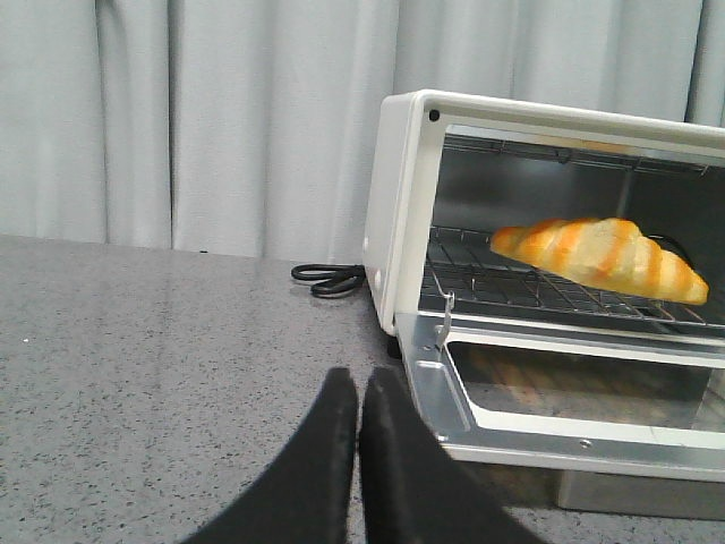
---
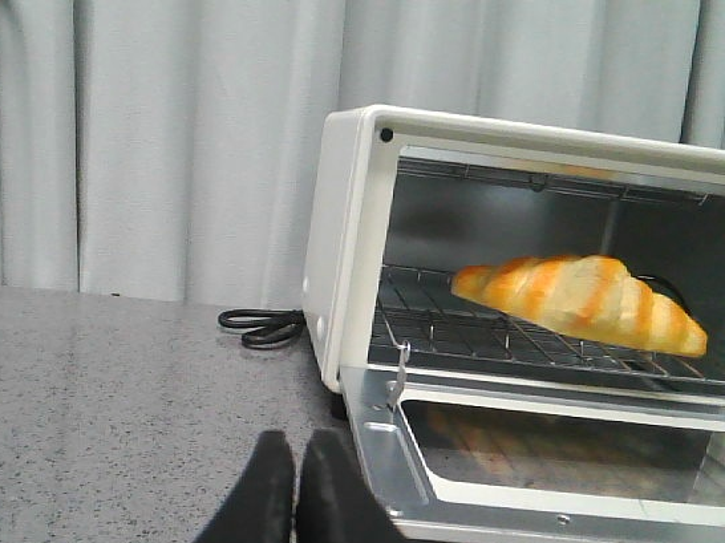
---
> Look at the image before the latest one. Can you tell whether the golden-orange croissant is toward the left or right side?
right
